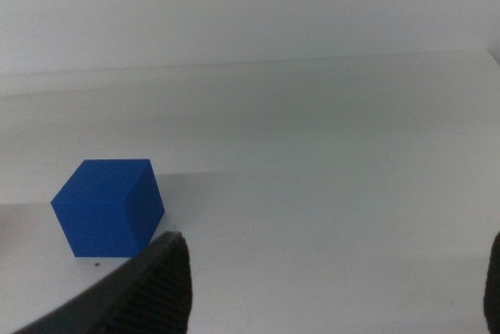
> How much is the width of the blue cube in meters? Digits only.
0.08
